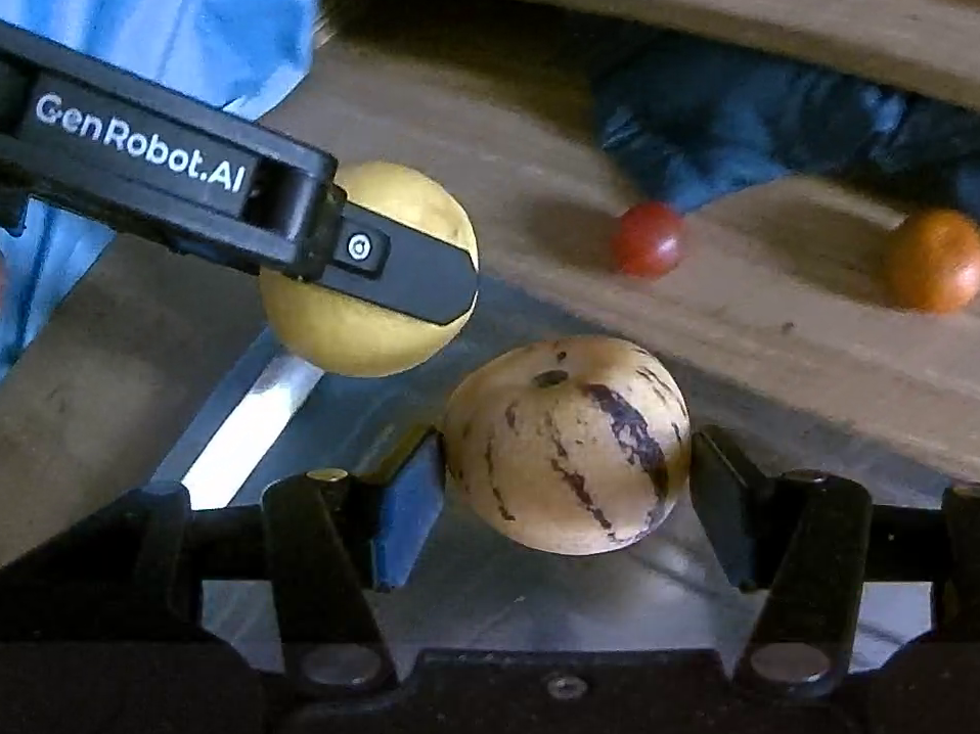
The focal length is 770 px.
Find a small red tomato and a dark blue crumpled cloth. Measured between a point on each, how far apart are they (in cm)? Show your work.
Small red tomato: at (647, 237), depth ≈ 23.7 cm
Dark blue crumpled cloth: at (814, 138), depth ≈ 23.6 cm
Difference in the image plane ≈ 6.4 cm
Depth difference = 23.7 − 23.6 = 0.1 cm
Total distance = √(difference in the image plane² + depth difference²) = √(6.4² + 0.1²) = 6.4 cm
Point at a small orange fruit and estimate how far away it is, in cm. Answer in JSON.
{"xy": [936, 261], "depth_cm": 20.9}
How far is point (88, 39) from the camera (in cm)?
26.0
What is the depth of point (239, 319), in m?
0.267
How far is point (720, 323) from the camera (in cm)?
23.5
